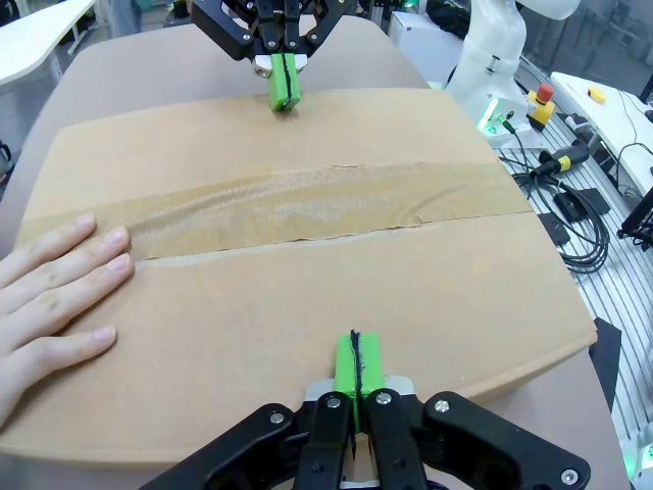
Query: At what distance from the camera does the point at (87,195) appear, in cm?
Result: About 19.4 centimetres from the camera.
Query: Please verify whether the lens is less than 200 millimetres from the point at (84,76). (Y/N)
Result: N
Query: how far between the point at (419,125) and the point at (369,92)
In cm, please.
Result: Roughly 5.2 centimetres in a straight line.
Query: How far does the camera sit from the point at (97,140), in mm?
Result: That's 223 millimetres.
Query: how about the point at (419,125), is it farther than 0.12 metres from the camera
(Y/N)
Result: Y
